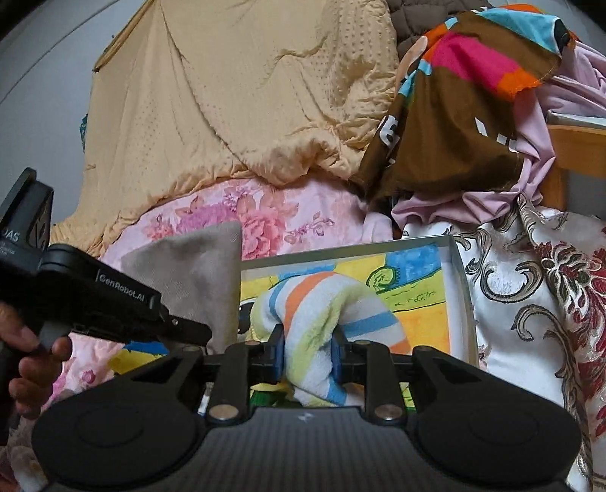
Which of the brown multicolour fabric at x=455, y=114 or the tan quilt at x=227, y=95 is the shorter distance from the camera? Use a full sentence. Of the tan quilt at x=227, y=95 and the brown multicolour fabric at x=455, y=114, the one nearer the lens is the brown multicolour fabric.
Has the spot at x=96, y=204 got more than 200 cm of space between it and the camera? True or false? false
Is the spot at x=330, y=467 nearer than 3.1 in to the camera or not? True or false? true
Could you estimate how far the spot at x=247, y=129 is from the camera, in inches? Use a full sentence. The spot at x=247, y=129 appears at a camera distance of 25 in.
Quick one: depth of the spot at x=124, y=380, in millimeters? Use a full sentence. The camera sees the spot at x=124, y=380 at a depth of 61 mm.
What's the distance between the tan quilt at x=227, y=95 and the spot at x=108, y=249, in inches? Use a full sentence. The 3D distance between the tan quilt at x=227, y=95 and the spot at x=108, y=249 comes to 22 in.
